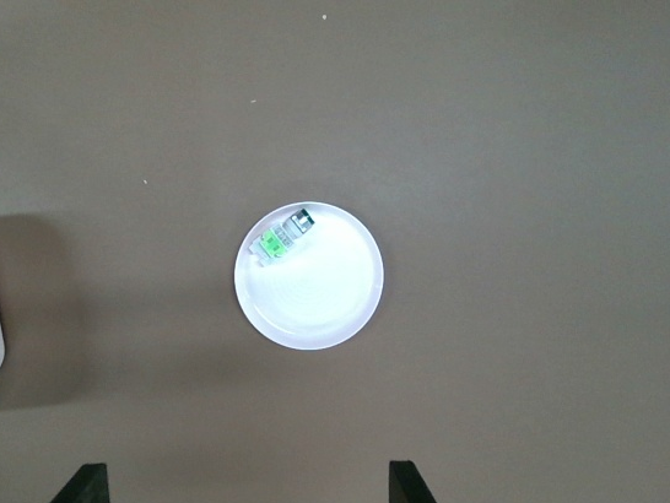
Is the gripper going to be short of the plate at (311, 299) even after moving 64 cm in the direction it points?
No

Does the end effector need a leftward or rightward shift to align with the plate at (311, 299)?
Right

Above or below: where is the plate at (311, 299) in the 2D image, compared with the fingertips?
Above

